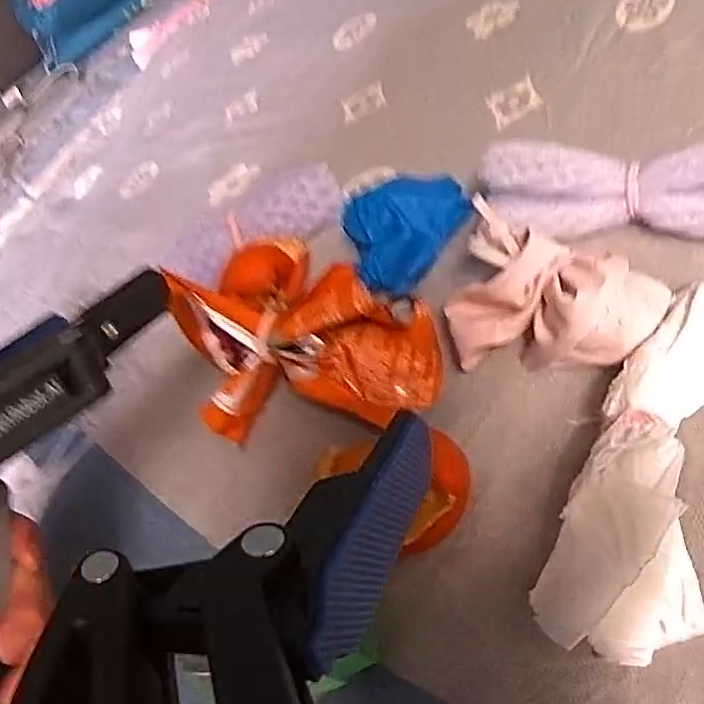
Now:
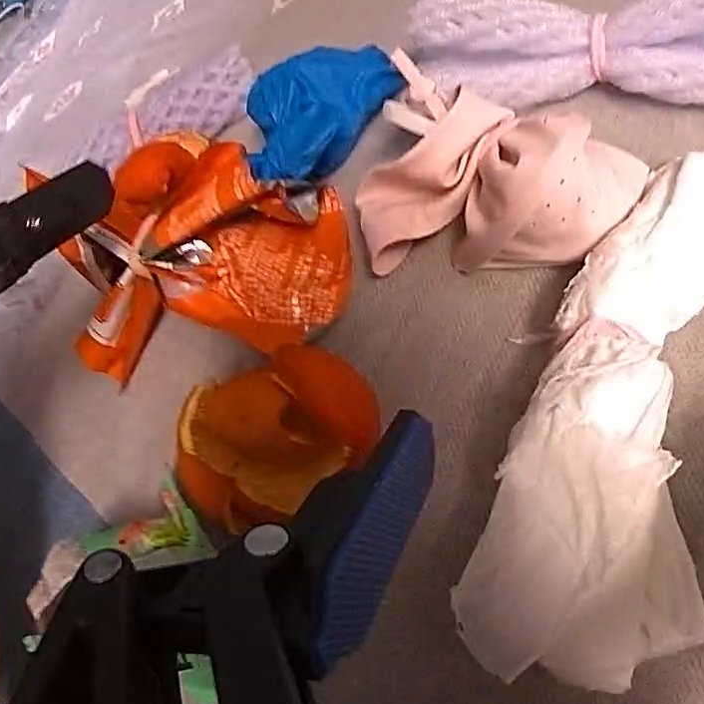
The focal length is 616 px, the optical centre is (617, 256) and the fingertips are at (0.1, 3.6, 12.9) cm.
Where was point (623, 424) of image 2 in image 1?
[649, 481]
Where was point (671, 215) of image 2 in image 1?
[687, 330]
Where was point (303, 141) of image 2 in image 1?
[399, 260]
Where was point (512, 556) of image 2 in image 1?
[571, 569]
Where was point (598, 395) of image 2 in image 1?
[633, 461]
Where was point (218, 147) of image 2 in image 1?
[334, 264]
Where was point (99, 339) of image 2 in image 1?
[224, 409]
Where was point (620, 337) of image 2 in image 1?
[648, 422]
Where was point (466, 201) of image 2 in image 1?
[534, 317]
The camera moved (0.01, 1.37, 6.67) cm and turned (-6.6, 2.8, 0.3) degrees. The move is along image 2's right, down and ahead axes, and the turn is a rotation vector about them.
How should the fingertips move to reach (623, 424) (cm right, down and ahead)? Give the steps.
In image 1: (649, 481)
Lens distortion: too large to triangulate
Depth by eye ≈ 13.1 cm
Right of the camera = (x - centre x) · depth / focal length = (623 - 617) · 13.1 / 616 = 0.1 cm
Down from the camera = (y - centre y) · depth / focal length = (424 - 256) · 13.1 / 616 = 3.6 cm
Offset = (right, down, depth) - fingertips = (0.1, 3.6, 13.1) - (0.1, 3.6, 12.9) = (0.0, 0.0, 0.2) cm
Would closing now pinch that exact spot? yes
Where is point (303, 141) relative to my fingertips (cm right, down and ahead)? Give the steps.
In image 1: (399, 260)
Lens distortion: too large to triangulate
Depth by eye ≈ 20.4 cm
Right of the camera ≈ -11.6 cm
Down from the camera ≈ -4.3 cm
Offset = (right, down, depth) - fingertips = (-11.6, -4.3, 20.4) - (0.1, 3.6, 12.9) = (-11.7, -7.9, 7.5) cm
Would closing now pinch that exact spot? no
